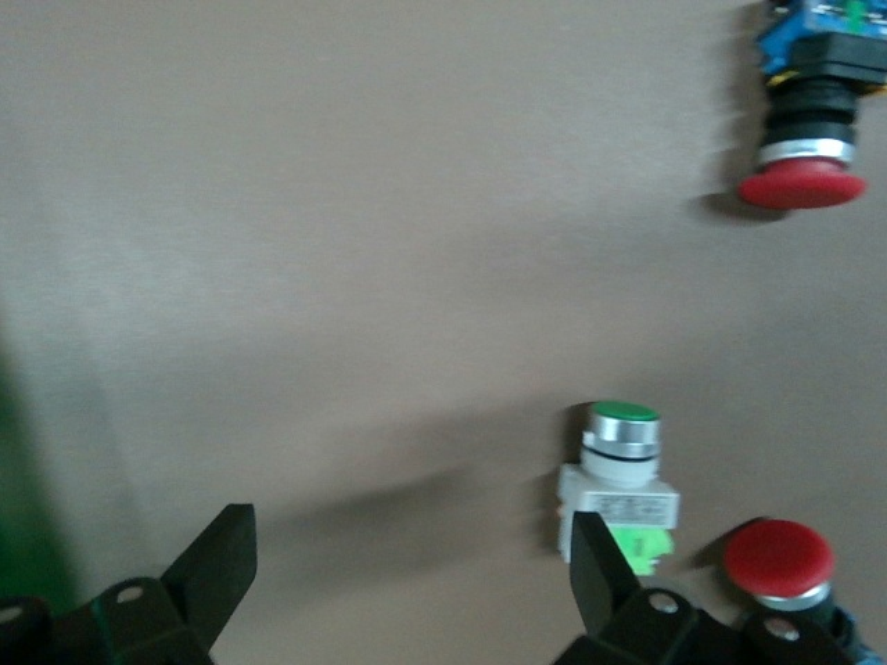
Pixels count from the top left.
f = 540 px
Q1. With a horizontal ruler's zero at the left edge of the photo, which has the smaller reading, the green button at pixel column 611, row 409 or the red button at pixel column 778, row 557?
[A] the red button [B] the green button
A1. B

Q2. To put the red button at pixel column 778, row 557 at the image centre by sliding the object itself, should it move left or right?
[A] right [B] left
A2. B

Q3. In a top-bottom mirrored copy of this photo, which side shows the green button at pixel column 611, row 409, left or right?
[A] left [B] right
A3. B

